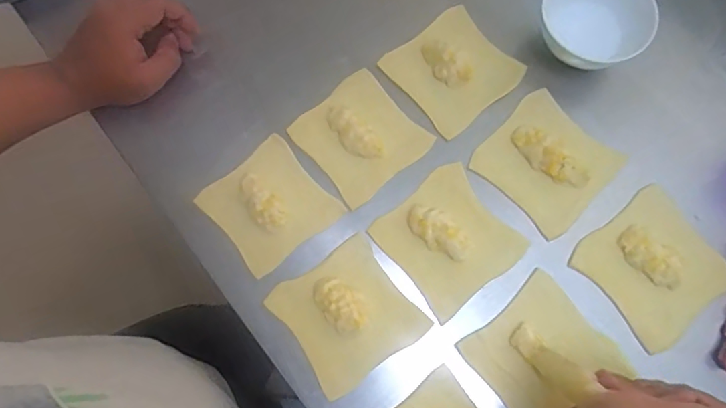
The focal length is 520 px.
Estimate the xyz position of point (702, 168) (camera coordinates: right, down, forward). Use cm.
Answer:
(31.8, -3.3, 48.4)

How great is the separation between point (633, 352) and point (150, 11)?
1.644 ft

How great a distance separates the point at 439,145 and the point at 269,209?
168 millimetres

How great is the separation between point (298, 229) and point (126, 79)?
207 mm

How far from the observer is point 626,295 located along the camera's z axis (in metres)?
0.450

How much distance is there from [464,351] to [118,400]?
26.8 centimetres

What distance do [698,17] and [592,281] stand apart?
0.970 ft

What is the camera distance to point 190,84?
1.699ft

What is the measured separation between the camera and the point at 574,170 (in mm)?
469

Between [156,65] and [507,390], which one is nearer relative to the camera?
[507,390]

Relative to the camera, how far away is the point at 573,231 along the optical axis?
463 mm

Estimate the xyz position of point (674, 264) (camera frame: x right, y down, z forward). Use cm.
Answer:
(26.6, 5.2, 44.0)

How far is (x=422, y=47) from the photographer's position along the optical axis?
1.637ft

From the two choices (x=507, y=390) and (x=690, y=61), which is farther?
(x=690, y=61)

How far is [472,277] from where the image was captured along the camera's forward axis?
1.494ft

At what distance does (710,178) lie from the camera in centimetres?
48.1

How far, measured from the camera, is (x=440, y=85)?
0.494 m

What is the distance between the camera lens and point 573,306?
0.444 m

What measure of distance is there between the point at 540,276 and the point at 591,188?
9.6 cm

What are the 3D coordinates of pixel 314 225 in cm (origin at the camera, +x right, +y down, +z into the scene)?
(-4.4, 2.0, 46.6)
